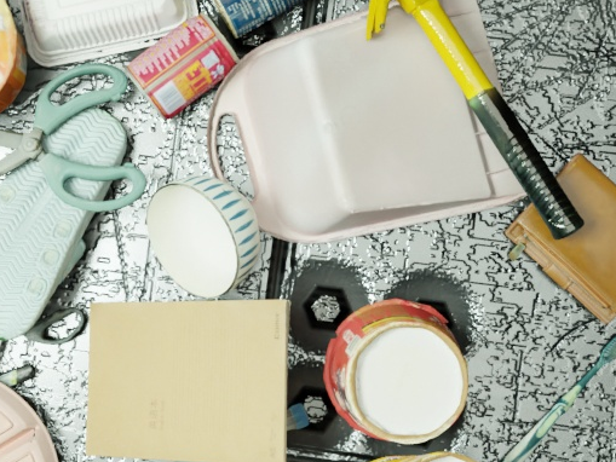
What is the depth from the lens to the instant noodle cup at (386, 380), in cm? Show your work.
Edge pixels: (397, 298), (397, 443)
Physical size across the line of sight ~ 13.4 cm
Apparent size = 443 - 298 = 145 px
Focal length ~ 1110 px
Distance = focal length * physical size / apparent size = 1110 * 13.4 / 145 = 102.6 cm
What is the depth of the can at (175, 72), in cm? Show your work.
Edge pixels: (145, 94), (224, 34)
Physical size across the line of sight ~ 9.5 cm
Apparent size = sqrt((224 - 145)**2 + (94 - 34)**2) = 99 px
Distance = focal length * physical size / apparent size = 1110 * 9.5 / 99 = 106.5 cm
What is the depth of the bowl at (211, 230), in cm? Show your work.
Edge pixels: (204, 176), (204, 298)
Physical size across the line of sight ~ 11.5 cm
Apparent size = 298 - 176 = 122 px
Distance = focal length * physical size / apparent size = 1110 * 11.5 / 122 = 104.6 cm
